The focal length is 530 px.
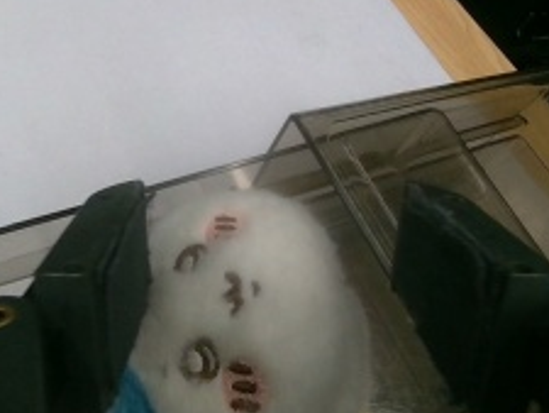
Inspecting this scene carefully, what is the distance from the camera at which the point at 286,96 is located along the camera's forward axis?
0.945ft

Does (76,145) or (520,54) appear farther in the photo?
(520,54)

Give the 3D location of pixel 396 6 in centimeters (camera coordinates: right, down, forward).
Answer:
(8.9, -14.7, 39.8)

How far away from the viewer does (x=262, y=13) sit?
0.316m

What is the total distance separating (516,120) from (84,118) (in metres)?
0.183

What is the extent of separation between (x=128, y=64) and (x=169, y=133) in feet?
0.146

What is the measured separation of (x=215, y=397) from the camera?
0.276 feet

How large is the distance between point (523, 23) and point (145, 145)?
5.052 feet

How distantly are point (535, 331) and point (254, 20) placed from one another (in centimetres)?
27.2

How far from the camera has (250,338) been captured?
0.087 metres

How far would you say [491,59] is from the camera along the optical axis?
0.407 meters

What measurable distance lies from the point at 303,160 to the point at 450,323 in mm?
64

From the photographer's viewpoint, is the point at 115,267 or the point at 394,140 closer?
the point at 115,267

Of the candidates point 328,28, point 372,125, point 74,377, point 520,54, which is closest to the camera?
point 74,377

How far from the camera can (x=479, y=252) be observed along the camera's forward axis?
0.076 meters

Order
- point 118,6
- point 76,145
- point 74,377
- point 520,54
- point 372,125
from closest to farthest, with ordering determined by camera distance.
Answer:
point 74,377 → point 372,125 → point 76,145 → point 118,6 → point 520,54

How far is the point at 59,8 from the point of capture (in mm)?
263

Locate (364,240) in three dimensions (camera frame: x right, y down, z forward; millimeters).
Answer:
(19, 7, 118)

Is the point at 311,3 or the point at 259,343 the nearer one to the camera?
the point at 259,343

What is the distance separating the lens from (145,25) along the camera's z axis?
277 mm

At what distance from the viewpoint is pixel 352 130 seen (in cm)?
14.1

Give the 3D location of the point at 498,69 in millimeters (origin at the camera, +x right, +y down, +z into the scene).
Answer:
(164, -101, 404)
